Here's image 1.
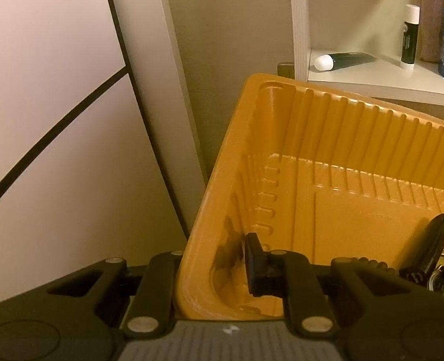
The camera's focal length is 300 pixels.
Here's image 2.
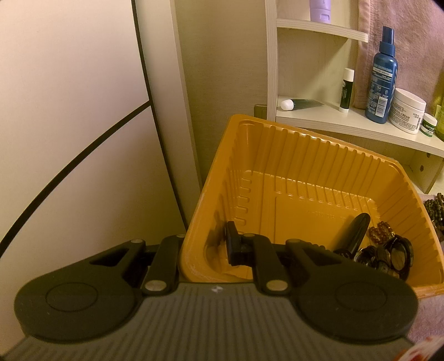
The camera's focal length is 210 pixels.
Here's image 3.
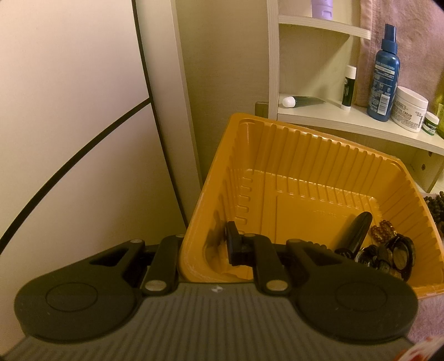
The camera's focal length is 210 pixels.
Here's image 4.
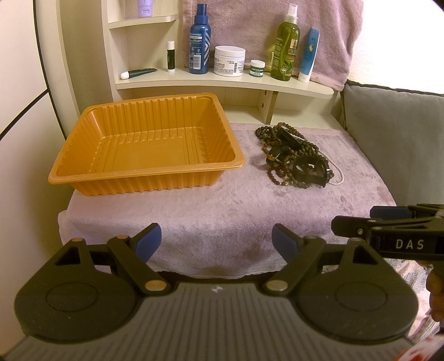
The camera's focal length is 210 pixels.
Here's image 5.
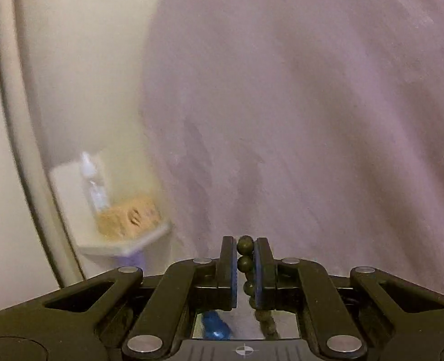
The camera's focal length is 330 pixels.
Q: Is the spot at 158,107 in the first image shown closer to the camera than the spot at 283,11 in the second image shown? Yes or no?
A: no
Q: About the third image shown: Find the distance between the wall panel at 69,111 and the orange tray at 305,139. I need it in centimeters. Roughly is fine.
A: roughly 30cm
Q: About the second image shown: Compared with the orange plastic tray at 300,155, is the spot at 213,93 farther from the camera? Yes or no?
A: yes
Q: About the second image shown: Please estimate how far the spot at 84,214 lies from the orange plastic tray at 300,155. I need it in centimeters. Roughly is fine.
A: roughly 31cm
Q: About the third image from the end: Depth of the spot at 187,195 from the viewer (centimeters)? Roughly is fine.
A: roughly 52cm
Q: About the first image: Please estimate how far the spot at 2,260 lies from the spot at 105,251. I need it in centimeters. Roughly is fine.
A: roughly 16cm
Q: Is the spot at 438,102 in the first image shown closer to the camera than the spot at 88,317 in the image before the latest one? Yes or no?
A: no
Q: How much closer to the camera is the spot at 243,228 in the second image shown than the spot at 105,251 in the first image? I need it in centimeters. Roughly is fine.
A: 16cm
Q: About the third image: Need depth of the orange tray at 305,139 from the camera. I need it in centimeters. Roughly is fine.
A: roughly 23cm
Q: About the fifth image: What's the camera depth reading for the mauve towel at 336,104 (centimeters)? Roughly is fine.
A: roughly 31cm
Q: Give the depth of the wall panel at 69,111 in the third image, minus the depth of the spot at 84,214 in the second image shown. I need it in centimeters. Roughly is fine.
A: -5cm
